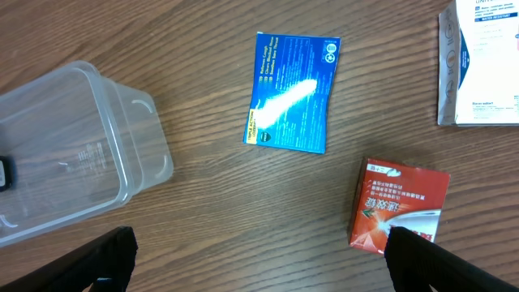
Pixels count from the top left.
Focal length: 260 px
- Quick one: left or right to line the gripper up with the red box at (401, 190)?
= right
- Should the white box at (478, 88) go left or right if it is to be horizontally centred in this photo?
= left
- From the camera's view, to reach the container at (83, 145), which way must the red box at (401, 190) travel horizontally?
= left
- Can you tell me if the blue box at (296, 59) is right or left of the white box at (478, 88) in this shot?
= left
